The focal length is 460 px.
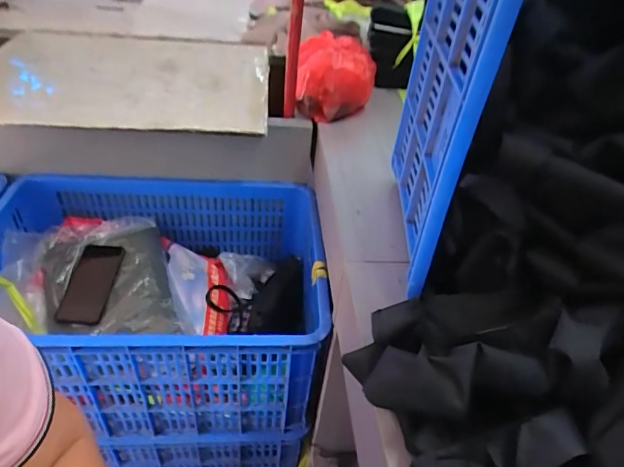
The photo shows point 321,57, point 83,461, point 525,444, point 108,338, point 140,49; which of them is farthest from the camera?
point 140,49

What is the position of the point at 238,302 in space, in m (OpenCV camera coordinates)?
(-0.159, 0.151, 0.998)

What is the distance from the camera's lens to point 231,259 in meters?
1.030

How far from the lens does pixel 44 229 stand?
95.9 centimetres

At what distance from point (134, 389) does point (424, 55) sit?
0.680 m

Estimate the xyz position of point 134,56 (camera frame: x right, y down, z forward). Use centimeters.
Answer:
(-38.9, -38.8, 100.5)

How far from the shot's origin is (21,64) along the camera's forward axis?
3.069 feet

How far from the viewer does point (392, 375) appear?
409 millimetres

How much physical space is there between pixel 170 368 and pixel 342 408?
32.1cm

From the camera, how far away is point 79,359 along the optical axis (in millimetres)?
682

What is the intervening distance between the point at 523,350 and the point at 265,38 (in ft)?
3.382

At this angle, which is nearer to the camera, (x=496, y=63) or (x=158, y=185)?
(x=496, y=63)

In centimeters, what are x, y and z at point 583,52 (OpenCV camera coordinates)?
(26.5, -17.7, 44.7)

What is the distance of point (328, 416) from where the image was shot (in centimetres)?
85.6

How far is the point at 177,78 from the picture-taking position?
95.0cm

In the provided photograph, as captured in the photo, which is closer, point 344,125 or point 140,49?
point 344,125

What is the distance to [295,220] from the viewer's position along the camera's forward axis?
39.03 inches

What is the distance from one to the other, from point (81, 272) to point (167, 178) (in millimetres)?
401

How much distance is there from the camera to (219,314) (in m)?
0.939

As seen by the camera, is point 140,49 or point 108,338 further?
point 140,49

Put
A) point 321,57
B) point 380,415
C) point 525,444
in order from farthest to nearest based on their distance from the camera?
point 321,57 → point 380,415 → point 525,444

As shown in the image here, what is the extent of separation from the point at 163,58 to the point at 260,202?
14.67 inches

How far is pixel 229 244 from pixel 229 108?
30.2 cm
